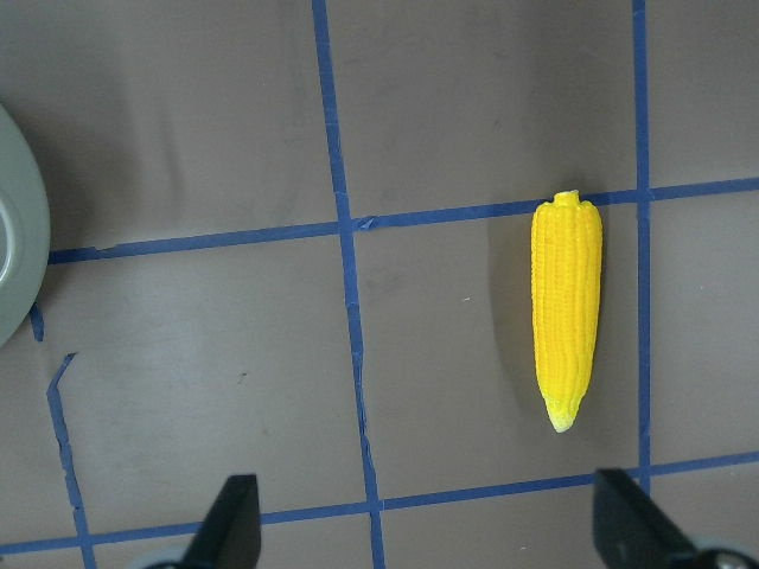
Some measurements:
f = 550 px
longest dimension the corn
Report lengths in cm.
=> About 18.5 cm
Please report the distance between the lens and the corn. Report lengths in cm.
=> About 39.4 cm
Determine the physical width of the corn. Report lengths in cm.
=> About 4.6 cm
